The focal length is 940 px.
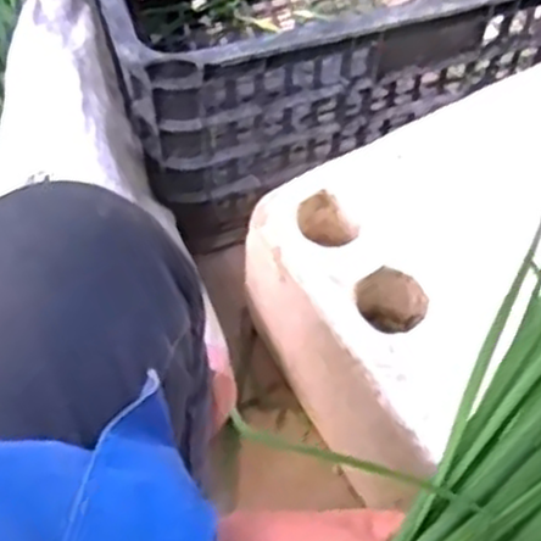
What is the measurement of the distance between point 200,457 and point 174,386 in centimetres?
5.9

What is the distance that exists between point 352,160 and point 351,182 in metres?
0.019

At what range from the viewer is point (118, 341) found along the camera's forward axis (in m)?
0.422

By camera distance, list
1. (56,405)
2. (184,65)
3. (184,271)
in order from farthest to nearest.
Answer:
(184,65) → (184,271) → (56,405)

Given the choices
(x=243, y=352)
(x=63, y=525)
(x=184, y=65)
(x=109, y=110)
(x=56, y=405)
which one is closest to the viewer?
(x=63, y=525)

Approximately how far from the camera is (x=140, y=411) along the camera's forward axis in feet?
1.282

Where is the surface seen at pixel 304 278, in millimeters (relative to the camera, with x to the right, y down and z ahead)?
(24, 5, 666)

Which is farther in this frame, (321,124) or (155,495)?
(321,124)

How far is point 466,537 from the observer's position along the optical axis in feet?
1.126

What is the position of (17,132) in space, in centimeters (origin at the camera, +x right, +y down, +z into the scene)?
(-19.6, -10.8, 73.7)

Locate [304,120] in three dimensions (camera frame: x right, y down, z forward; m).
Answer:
(0.028, -0.125, 0.774)

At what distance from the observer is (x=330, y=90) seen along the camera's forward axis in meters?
0.753

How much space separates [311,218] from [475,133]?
15.0 centimetres

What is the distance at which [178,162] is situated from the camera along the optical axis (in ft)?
2.560

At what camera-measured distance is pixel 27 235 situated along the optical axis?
43.5 centimetres

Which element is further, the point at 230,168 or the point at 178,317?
the point at 230,168

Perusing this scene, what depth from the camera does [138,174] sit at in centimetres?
76.1

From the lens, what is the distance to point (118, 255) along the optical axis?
16.98 inches

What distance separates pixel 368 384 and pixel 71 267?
0.907 feet

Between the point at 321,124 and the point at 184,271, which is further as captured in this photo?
the point at 321,124

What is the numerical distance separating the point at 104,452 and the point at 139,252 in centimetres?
10.8

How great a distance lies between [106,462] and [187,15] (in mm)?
757

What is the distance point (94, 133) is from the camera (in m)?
0.724
